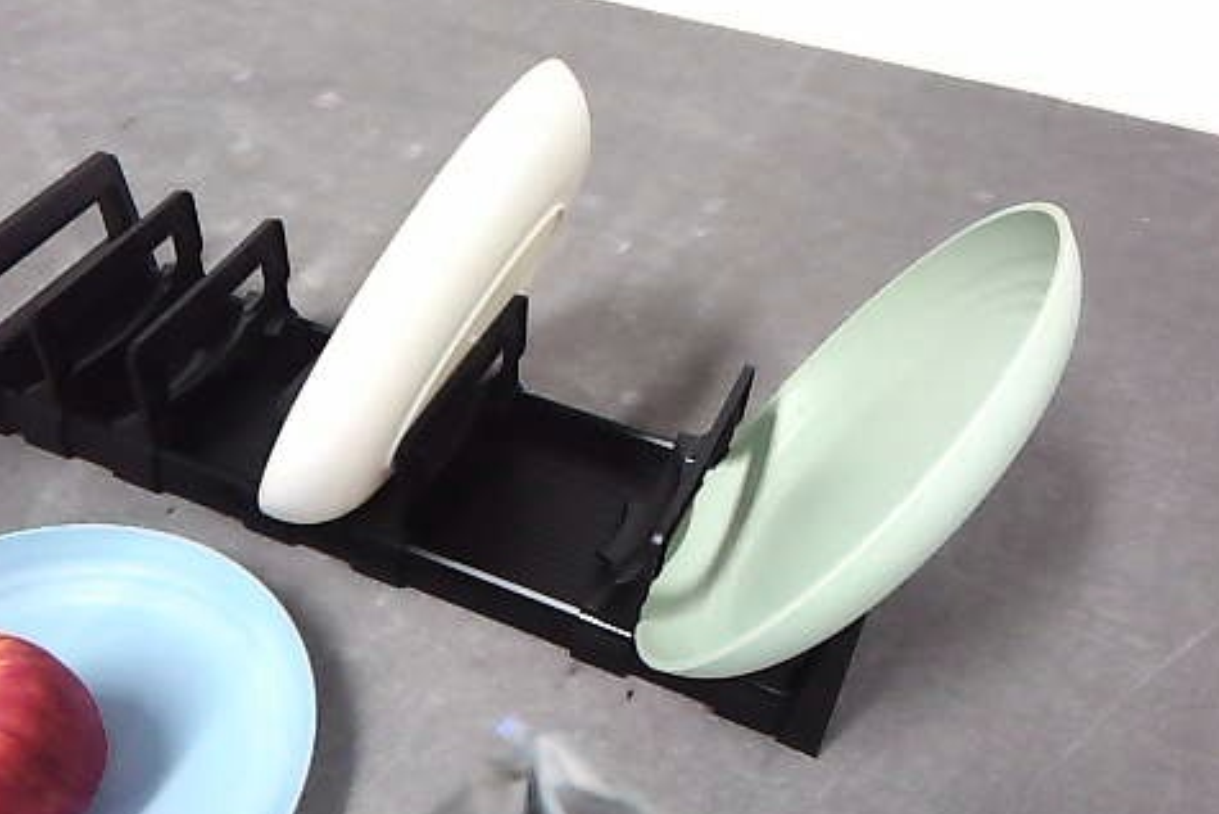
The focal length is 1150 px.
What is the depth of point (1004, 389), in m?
0.306
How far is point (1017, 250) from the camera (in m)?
0.391
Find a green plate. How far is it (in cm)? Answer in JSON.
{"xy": [891, 430], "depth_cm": 42.5}
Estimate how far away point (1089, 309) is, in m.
0.595
